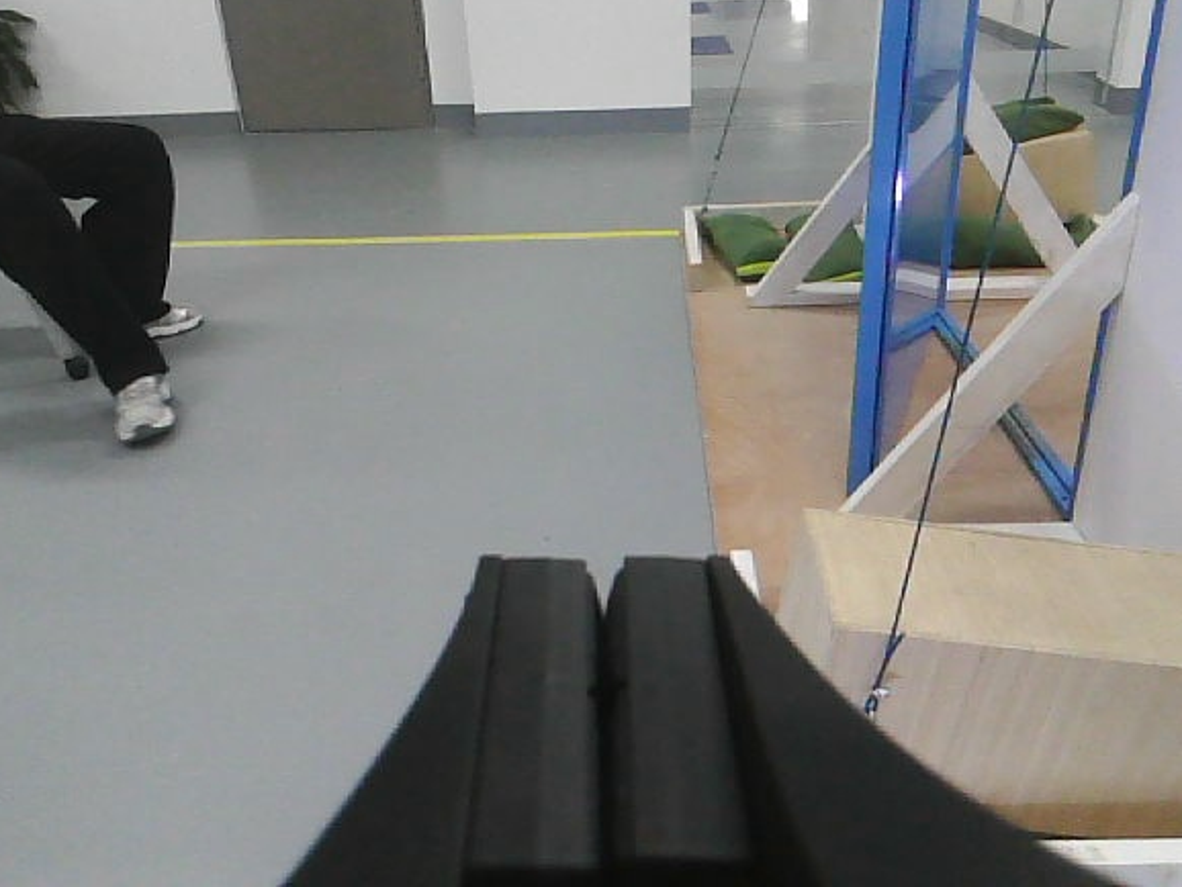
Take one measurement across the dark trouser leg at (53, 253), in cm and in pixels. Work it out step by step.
Real span ≈ 16.1 cm
Edges: (21, 285), (80, 228)
Apparent span = sqrt((80 - 21)^2 + (285 - 228)^2) = 82 px
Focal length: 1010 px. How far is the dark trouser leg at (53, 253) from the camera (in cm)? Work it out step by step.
Distance = focal length * real span / apparent span = 1010 * 16.1 / 82 = 198.3 cm
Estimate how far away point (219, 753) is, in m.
1.34
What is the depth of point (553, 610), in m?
0.10
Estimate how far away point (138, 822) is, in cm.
124.7
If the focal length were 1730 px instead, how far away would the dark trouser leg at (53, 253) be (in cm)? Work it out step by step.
Distance = focal length * real span / apparent span = 1730 * 16.1 / 82 = 339.7 cm
